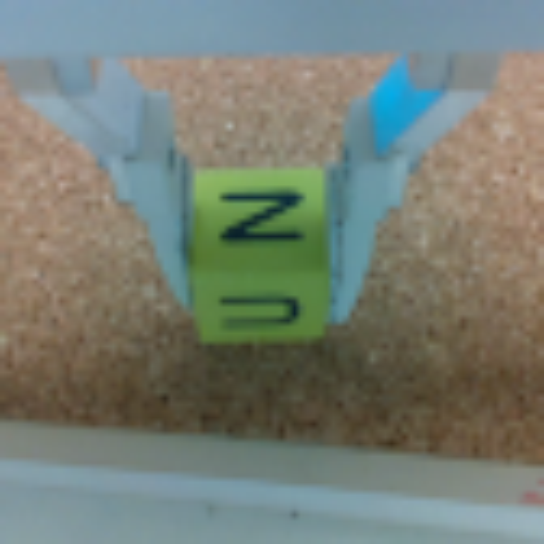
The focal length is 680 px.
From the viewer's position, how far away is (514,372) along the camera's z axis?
0.677 feet

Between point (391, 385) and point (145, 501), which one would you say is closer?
point (391, 385)

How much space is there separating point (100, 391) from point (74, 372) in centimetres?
1.1

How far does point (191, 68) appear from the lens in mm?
284

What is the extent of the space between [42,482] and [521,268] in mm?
203

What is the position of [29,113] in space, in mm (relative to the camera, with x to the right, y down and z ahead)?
(-98, -63, 272)

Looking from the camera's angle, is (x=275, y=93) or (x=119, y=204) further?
(x=275, y=93)

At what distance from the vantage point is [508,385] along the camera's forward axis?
204 millimetres

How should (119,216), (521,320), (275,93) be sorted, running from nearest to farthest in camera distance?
(521,320)
(119,216)
(275,93)

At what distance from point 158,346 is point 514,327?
11.2cm

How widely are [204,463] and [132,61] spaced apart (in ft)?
0.556

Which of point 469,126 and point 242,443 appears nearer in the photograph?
point 242,443

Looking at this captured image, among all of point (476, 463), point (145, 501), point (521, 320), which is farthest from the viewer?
point (145, 501)

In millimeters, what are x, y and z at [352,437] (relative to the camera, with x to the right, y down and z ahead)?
(21, 47, 197)

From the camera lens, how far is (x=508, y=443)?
19.5 cm

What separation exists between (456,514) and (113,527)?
0.146 m

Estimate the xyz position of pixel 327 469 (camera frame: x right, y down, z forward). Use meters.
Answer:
(0.015, 0.061, 0.212)

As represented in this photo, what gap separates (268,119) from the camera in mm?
267

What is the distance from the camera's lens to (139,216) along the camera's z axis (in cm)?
24.3

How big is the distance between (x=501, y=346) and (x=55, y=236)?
0.153 m

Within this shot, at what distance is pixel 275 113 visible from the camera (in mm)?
269

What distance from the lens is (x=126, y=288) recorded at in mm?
226

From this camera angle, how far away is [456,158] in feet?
0.830
